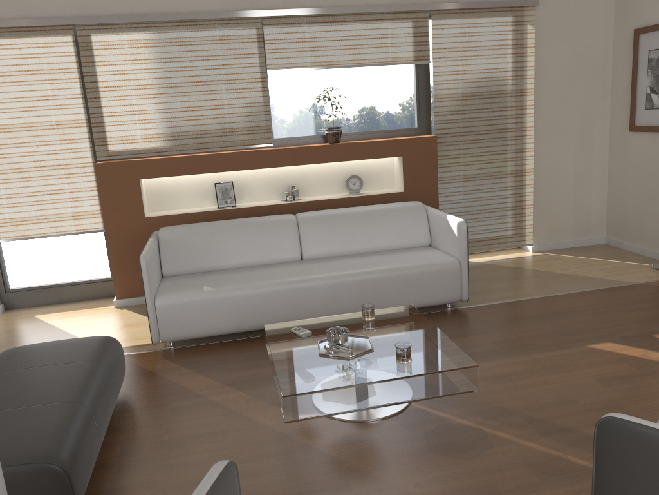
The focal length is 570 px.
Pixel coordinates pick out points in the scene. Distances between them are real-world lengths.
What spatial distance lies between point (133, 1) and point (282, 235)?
2174 millimetres

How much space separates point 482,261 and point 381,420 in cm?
299

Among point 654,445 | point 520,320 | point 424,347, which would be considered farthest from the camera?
point 520,320

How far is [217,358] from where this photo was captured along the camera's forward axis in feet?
11.8

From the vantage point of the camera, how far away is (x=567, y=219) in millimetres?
5617

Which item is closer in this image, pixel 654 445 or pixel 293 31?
pixel 654 445

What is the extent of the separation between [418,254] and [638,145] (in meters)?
2.49

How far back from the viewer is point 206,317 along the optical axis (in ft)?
12.4

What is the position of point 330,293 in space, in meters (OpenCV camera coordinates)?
(0.01, 0.32, 3.91)

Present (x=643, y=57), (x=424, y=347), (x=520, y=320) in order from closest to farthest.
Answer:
1. (x=424, y=347)
2. (x=520, y=320)
3. (x=643, y=57)

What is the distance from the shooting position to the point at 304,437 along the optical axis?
2.65 m

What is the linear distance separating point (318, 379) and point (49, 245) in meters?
3.43

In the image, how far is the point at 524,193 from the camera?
544 centimetres

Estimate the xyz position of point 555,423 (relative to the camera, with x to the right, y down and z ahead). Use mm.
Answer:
(1039, 805, 2621)

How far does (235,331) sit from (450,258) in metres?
1.62

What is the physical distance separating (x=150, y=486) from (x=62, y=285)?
10.4ft

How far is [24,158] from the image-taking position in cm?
452

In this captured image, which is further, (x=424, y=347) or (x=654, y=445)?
(x=424, y=347)

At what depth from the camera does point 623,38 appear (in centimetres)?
519

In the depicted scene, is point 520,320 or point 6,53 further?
point 6,53

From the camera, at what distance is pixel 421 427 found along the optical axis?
267 cm

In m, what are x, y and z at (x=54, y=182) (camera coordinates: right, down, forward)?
(-2.22, -0.53, 4.60)

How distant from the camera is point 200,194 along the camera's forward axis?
502 cm
